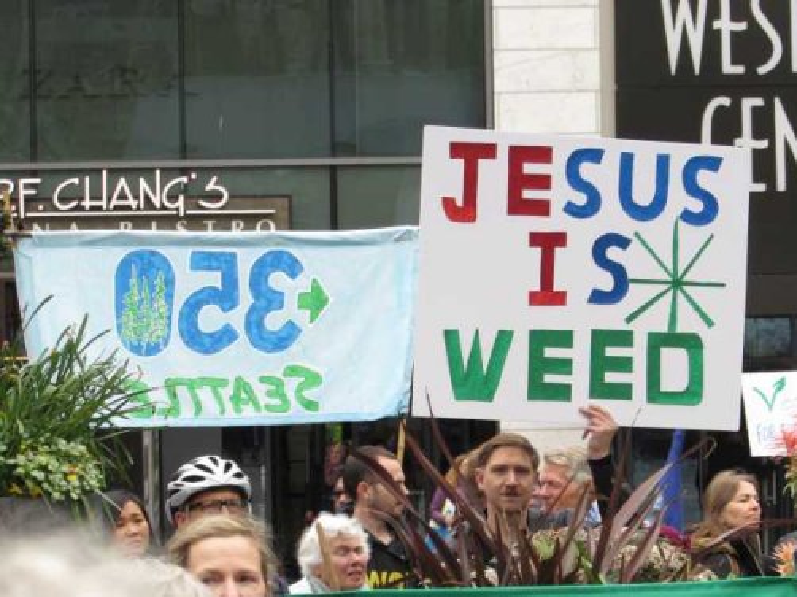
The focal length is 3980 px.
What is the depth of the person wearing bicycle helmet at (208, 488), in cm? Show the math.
Opposite edges: (166, 492), (251, 492)
Actual size: about 27.3 cm
Size in pixels = 251 - 166 = 85 px
Distance = focal length * actual size / size in pixels = 3980 * 27.3 / 85 = 1278.3 cm
